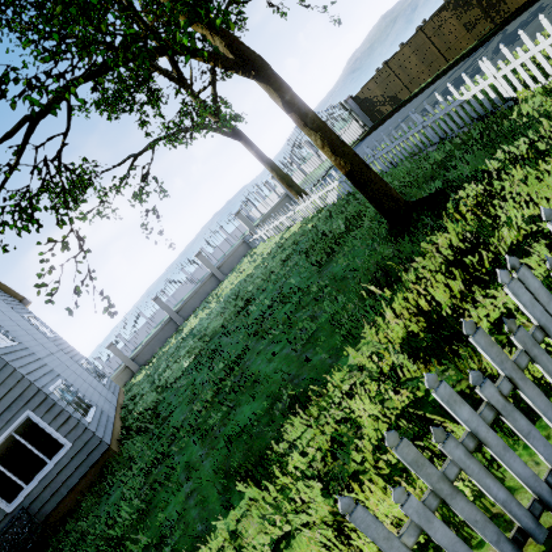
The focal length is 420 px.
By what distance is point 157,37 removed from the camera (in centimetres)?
408

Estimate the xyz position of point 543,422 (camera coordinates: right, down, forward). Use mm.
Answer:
(1749, 968, 2814)

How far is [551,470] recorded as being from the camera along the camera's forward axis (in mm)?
2385

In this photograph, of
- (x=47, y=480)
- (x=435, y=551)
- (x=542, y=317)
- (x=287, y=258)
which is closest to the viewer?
(x=542, y=317)

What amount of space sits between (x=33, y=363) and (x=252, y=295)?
21.9 feet

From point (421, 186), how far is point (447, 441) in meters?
6.86

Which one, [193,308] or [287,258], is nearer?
[287,258]

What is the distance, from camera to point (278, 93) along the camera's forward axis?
6820mm

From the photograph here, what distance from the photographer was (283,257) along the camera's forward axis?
1397cm

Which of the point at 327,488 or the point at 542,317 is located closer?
the point at 542,317

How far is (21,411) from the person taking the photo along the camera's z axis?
9854 mm

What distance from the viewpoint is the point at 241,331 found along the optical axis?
424 inches

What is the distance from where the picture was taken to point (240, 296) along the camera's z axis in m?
14.6

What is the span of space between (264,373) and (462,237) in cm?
372

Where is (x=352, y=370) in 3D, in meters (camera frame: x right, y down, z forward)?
(0.90, 1.13, 5.04)

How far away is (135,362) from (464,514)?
21.5 metres

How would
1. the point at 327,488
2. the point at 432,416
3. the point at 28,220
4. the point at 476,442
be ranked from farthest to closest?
the point at 28,220, the point at 327,488, the point at 432,416, the point at 476,442

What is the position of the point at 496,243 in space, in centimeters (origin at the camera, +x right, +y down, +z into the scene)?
(227, -33, 446)

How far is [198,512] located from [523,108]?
7.87 m

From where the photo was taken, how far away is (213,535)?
4298mm

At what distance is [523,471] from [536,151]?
4508mm

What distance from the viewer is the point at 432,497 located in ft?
6.92

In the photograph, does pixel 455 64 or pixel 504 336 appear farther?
pixel 455 64
